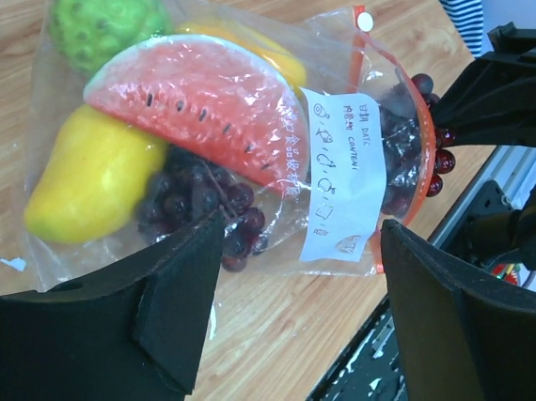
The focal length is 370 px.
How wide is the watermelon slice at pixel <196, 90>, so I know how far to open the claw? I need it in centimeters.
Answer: 7.9 cm
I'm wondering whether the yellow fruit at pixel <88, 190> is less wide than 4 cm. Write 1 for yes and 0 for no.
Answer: 0
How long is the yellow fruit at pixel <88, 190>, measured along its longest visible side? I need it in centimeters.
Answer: 8.1 cm
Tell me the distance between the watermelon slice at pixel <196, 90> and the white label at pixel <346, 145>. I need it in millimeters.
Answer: 107 mm
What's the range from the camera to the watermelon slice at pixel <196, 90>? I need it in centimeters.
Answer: 23.9 cm
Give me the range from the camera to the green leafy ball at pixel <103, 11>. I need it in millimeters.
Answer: 232 mm
